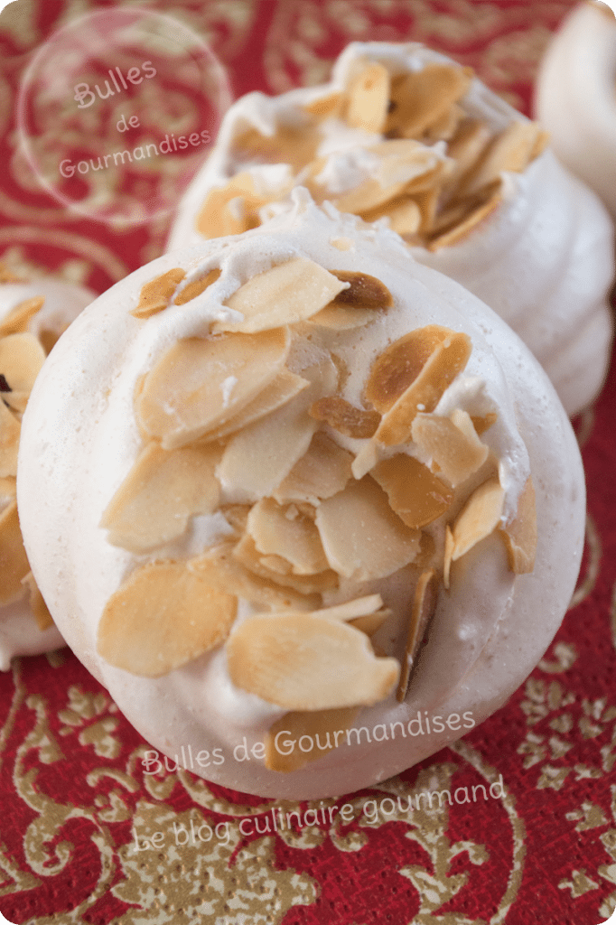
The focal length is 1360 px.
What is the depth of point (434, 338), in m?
0.149
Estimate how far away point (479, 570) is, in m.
0.147
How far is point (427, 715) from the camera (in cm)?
15.3
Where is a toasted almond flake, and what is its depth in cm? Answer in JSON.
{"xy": [308, 663], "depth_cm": 13.7}
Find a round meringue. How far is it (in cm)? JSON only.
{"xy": [115, 435], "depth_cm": 14.7}
